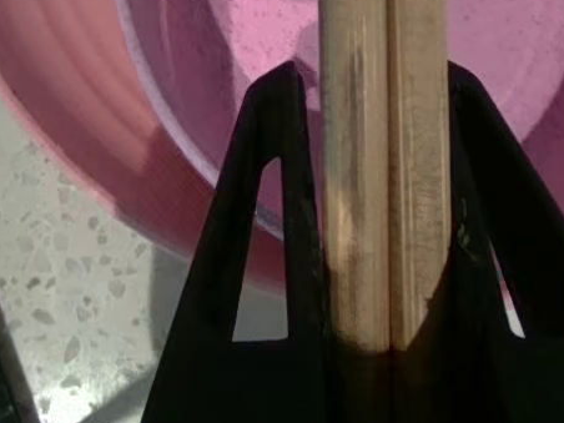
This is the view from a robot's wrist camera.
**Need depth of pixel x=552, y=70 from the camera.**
182 millimeters

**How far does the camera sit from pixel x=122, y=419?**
183 millimeters

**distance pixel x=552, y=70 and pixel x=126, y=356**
115 millimeters

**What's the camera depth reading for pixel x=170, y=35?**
151 millimeters

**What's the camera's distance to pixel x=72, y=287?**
183 millimeters

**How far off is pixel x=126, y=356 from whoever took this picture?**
184 millimeters

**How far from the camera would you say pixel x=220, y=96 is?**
173 millimeters

